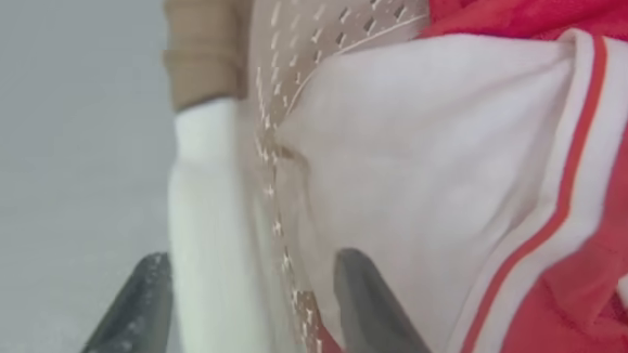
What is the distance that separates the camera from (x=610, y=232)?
162mm

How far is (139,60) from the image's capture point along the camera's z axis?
0.715ft

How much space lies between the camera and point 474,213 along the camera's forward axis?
0.564ft

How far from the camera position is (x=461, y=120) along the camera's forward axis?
175mm

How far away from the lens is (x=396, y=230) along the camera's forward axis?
0.580 feet

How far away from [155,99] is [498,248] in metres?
0.142

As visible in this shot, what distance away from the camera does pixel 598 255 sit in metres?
0.162

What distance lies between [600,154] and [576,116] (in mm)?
13

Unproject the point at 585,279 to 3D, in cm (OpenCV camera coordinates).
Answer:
(8.1, 3.1, 16.3)

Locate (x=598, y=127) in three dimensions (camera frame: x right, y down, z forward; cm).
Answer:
(8.2, -1.4, 16.2)

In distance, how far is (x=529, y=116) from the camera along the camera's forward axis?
0.173m

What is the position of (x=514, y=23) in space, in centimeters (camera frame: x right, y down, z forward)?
(6.7, -5.1, 19.0)

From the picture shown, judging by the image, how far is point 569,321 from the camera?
0.561ft

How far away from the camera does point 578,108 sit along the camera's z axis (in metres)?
0.164
